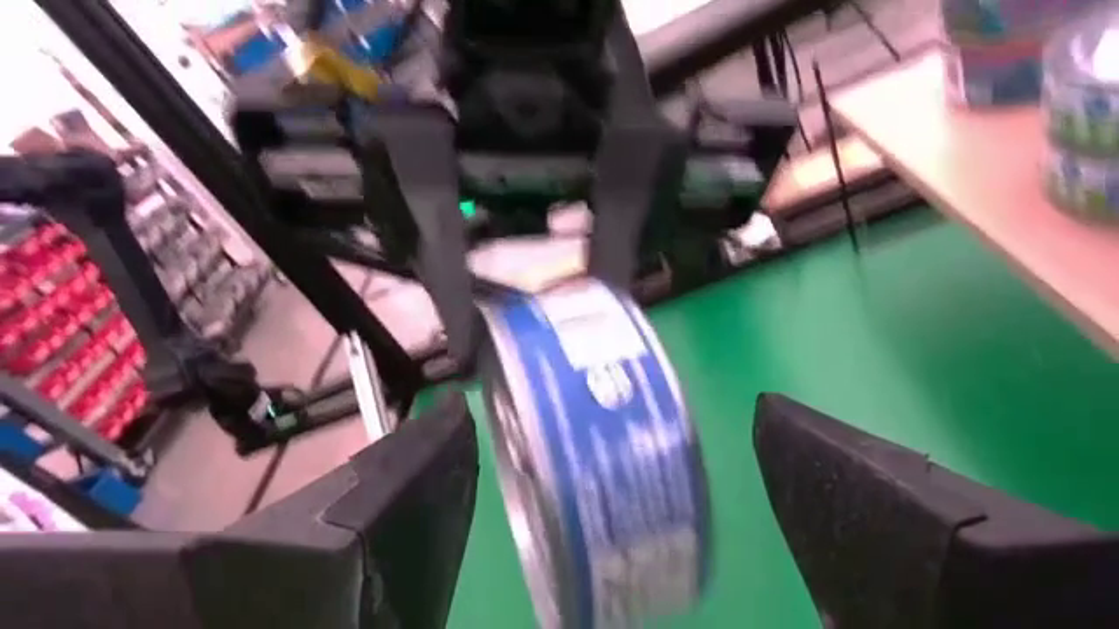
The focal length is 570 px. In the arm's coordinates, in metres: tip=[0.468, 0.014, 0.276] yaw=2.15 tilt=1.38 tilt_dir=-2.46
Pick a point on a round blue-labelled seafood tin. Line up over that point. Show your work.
Round blue-labelled seafood tin: pixel (595, 444)
Spot straight below the gripper: (635, 435)
Gap right in the picture ≈ -0.008 m
Gap up in the picture ≈ -0.001 m
Picture right, in the arm's axes = (cos(yaw), sin(yaw)) = (cos(2.15), sin(2.15)) = (-0.547, 0.837)
Picture up, in the arm's axes = (-sin(yaw), cos(yaw)) = (-0.837, -0.547)
Move = gap right × picture right + gap up × picture up = -0.008 × (-0.547, 0.837) + (-0.001) × (-0.837, -0.547) = (0.005, -0.006) m
Goal = tip + move = (0.468, 0.014) + (0.005, -0.006) = (0.473, 0.008) m
Length of the move = √(0.005² + (-0.006)²) = 0.008 m
Lined up before the move (within 0.02 m)? 0.008 < 0.02, so yes
